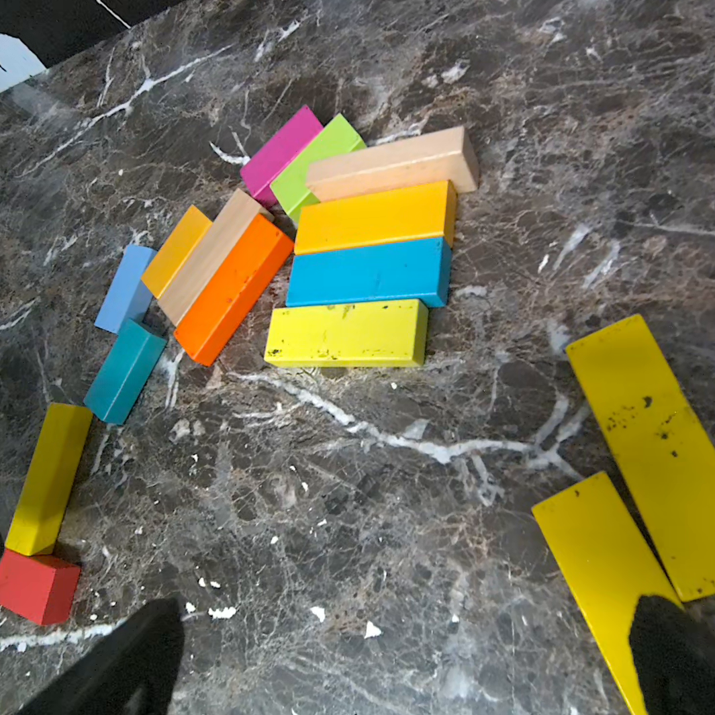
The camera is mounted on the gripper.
how wide the shorter yellow block near (373,334) is? Measure in inches.
1.2
which one is more distant the long yellow block near (699,523) or the shorter yellow block near (373,334)
shorter yellow block
Which is nearer to us in this shot, the red block near (33,588) or the blue block near (391,272)?
blue block
